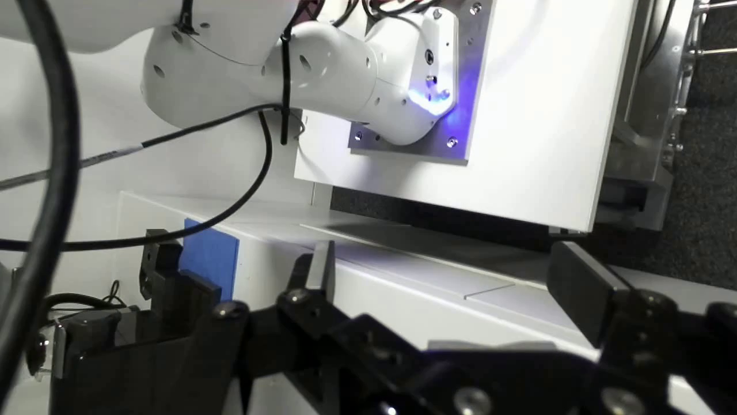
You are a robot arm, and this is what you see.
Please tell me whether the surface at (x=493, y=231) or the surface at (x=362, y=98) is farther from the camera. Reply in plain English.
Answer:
It would be the surface at (x=493, y=231).
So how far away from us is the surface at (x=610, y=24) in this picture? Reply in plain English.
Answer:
Around 490 mm.
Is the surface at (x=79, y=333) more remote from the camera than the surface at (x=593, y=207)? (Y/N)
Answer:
Y
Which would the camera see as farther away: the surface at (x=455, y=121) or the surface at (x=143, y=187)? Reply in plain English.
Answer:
Farther: the surface at (x=143, y=187)
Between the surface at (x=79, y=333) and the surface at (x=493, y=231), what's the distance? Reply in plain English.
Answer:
Somewhere around 1208 mm.
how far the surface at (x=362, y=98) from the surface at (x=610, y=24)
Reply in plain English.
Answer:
Looks like 320 mm.
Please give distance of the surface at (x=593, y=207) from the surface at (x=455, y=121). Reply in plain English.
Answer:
It's about 232 mm.
